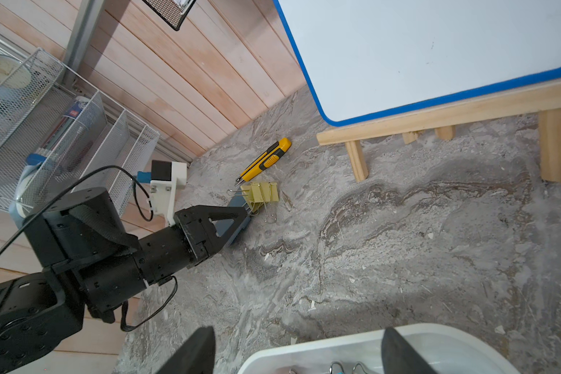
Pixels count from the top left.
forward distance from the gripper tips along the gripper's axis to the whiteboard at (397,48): 174 mm
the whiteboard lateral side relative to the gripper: Right
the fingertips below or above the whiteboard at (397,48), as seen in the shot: Below
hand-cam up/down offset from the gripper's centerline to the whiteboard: Up: 103 mm
